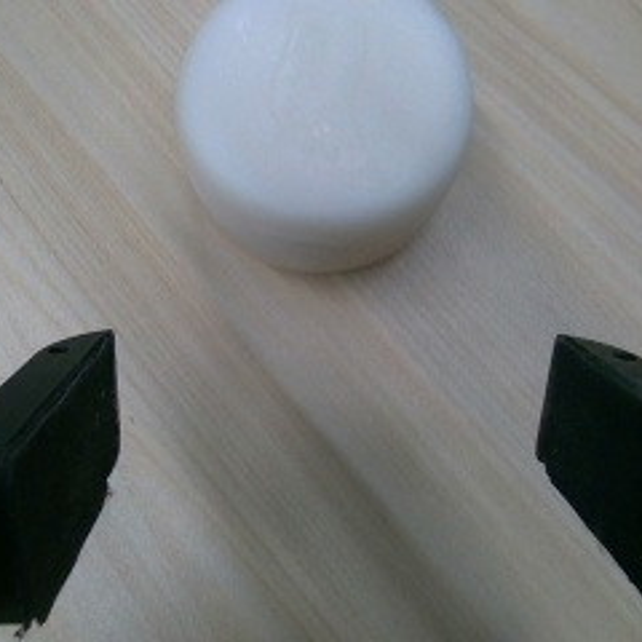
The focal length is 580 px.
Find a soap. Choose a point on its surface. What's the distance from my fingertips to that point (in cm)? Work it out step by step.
Where the fingertips would meet: pixel (317, 354), depth: about 11.2 cm
Soap: pixel (322, 127), depth: about 11.7 cm
Ahead = object depth - fingertip depth = 11.7 - 11.2 = 0.5 cm
Right of the fingertips: about 0.1 cm
Down from the fingertips: about -4.5 cm
Total distance = sqrt(ahead^2 + right^2 + down^2) = sqrt(0.5^2 + 0.1^2 + (-4.5)^2) = 4.5 cm
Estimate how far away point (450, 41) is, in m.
0.12
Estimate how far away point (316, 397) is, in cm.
14.4
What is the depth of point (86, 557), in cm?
13.8
